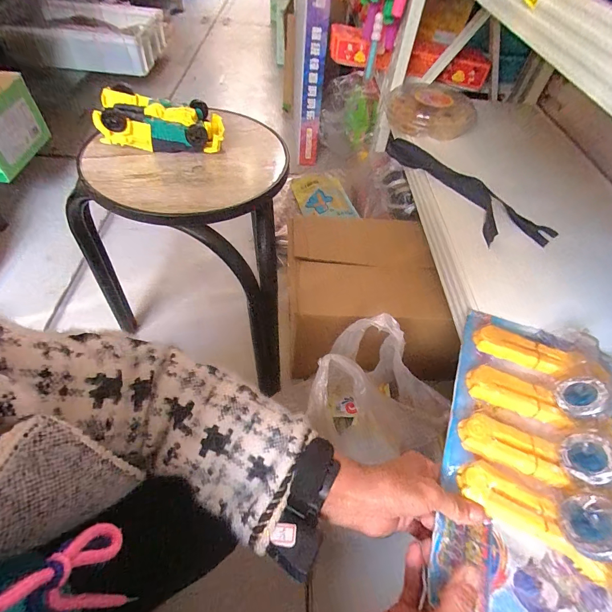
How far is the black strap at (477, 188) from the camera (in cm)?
62.9
